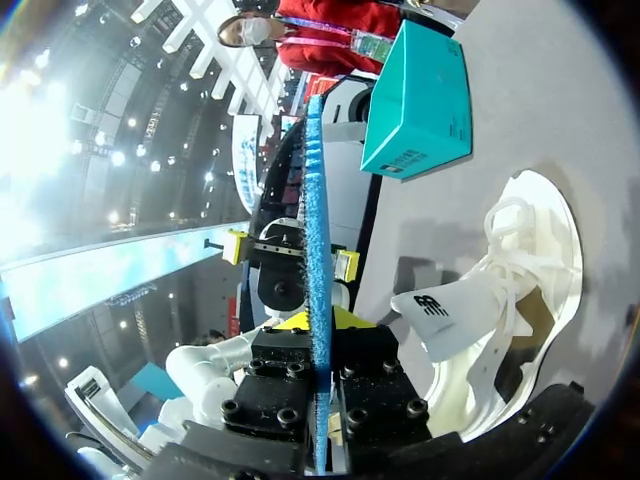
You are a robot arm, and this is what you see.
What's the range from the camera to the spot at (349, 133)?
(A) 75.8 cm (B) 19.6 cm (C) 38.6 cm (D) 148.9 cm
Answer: A
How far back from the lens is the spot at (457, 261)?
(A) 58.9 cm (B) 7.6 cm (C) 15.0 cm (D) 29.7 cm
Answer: D
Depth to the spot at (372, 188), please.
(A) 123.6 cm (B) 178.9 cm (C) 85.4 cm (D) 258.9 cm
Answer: D
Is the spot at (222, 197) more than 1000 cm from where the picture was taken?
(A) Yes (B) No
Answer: B
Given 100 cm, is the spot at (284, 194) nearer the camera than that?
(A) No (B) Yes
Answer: A
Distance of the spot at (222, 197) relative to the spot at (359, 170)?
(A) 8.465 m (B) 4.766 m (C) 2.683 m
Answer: B
